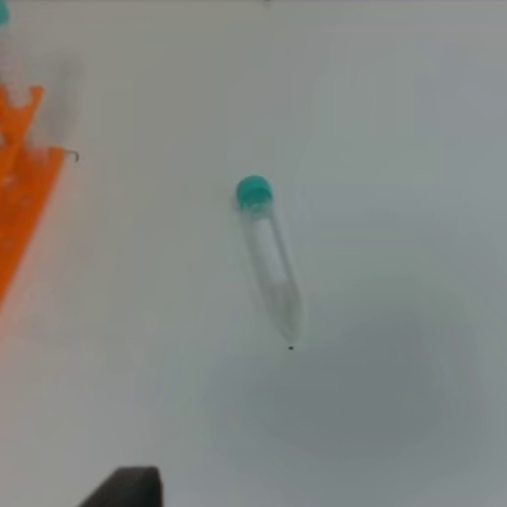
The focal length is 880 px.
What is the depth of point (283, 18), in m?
0.683
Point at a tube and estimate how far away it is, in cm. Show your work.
Position in the image: (270, 262)
Opposite edges: (253, 266), (289, 256)
Apparent size = sqrt((289 - 253)^2 + (266 - 256)^2) = 37 px
Actual size ≈ 2.2 cm
Depth = focal length * actual size / apparent size = 880 * 2.2 / 37 = 52.3 cm
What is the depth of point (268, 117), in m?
0.601
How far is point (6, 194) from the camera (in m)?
0.516
